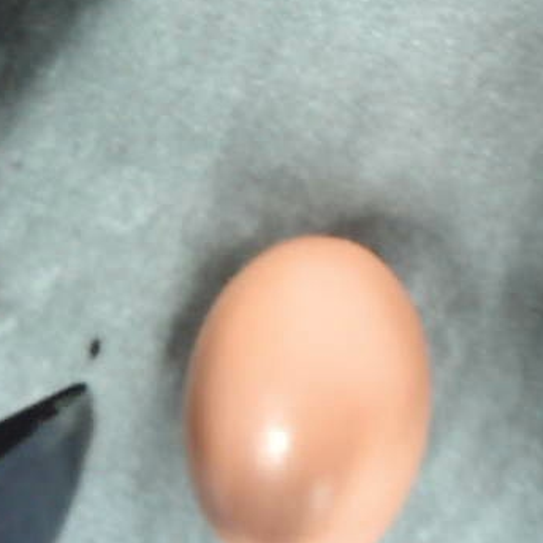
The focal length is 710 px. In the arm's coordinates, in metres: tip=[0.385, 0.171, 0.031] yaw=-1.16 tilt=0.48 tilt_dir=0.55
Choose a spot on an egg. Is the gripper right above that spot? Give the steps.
Egg: pixel (307, 407)
Where the gripper would land: (346, 403)
Offset right in the picture ≈ -0.004 m
Offset up in the picture ≈ 0.001 m
Picture right, in the arm's axes = (cos(yaw), sin(yaw)) = (cos(-1.16), sin(-1.16)) = (0.399, -0.917)
Picture up, in the arm's axes = (-sin(yaw), cos(yaw)) = (0.917, 0.399)
Move = offset right × picture right + offset up × picture up = -0.004 × (0.399, -0.917) + 0.001 × (0.917, 0.399) = (-0.001, 0.004) m
Target = tip + move = (0.385, 0.171) + (-0.001, 0.004) = (0.384, 0.175) m
Distance to move = √((-0.001)² + 0.004²) = 0.004 m
Lined up (within 0.02 m)? 0.004 < 0.02, so yes
